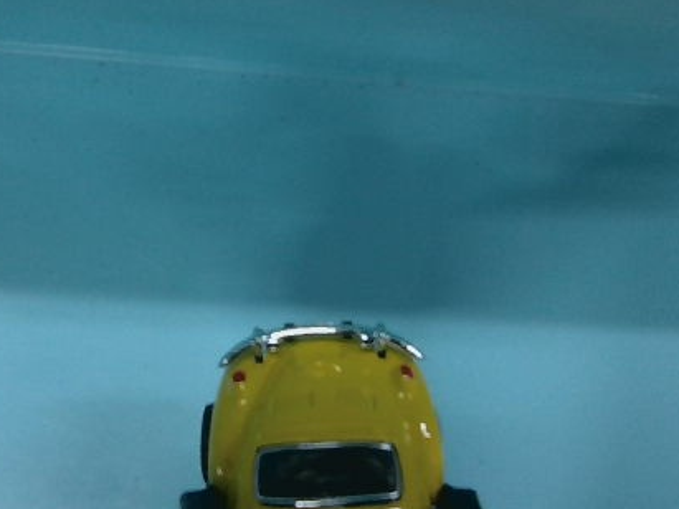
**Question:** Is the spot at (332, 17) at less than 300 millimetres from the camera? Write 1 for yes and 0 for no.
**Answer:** 1

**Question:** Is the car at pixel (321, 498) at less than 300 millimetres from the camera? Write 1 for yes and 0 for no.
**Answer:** 1

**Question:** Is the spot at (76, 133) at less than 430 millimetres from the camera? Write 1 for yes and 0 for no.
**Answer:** 1

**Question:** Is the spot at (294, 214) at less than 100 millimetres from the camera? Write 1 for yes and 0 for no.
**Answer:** 0

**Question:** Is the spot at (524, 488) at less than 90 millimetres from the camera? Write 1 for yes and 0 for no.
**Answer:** 0

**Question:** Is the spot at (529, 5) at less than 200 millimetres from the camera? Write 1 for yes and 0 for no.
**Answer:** 1

